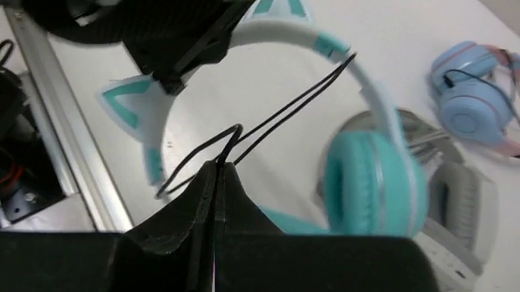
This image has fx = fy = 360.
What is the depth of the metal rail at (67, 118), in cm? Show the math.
Actual size ≈ 3.8 cm
Edge pixels: (54, 125), (81, 113)
Size in the image = √((81 - 54)² + (125 - 113)²) = 30 px
Depth = focal length · actual size / size in the image = 360 · 3.8 / 30 = 45.6 cm
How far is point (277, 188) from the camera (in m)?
0.467
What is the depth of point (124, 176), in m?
0.460
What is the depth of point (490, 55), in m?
0.497
